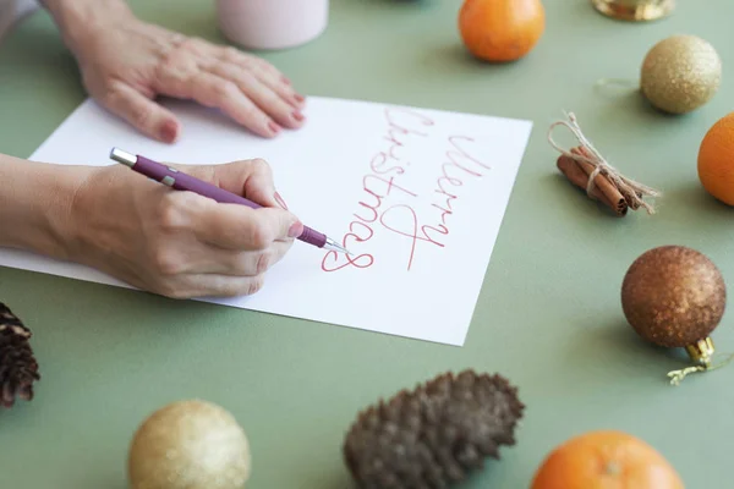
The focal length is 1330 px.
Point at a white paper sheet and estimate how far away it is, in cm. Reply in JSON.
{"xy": [349, 197], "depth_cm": 75.3}
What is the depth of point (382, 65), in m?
0.87
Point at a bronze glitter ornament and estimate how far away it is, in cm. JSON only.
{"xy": [675, 302], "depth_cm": 62.3}
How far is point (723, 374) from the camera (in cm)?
63.3
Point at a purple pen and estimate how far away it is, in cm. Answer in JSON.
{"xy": [208, 192], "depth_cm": 67.1}
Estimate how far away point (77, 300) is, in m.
0.69
